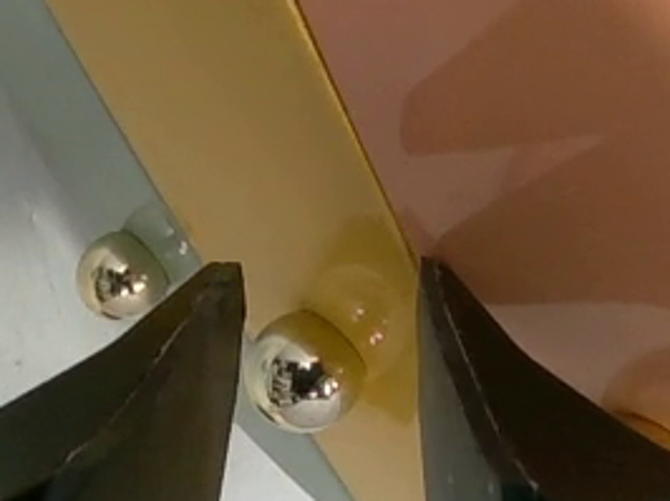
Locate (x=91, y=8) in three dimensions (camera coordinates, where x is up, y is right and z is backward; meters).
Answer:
(0.042, -0.043, -0.171)

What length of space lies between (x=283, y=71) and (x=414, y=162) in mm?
24

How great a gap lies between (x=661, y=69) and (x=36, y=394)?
0.068 m

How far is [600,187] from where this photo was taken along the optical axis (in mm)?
111

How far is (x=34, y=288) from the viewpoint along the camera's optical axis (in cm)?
30.0

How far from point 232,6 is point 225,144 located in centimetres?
3.5

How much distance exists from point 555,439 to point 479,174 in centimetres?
4.9

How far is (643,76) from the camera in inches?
3.81

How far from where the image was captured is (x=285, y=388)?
0.581ft

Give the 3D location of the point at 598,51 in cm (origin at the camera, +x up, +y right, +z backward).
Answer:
(2.0, 2.7, -9.9)

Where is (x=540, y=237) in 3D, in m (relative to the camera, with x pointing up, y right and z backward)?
(0.002, 0.026, -0.125)

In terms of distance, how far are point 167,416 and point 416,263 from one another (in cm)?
5.6

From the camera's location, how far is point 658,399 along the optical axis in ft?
0.422

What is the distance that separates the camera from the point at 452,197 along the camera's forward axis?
5.21 inches

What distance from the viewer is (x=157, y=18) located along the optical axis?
0.155 meters

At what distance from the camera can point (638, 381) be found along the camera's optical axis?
12.9 centimetres

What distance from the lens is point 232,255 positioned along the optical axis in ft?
0.648
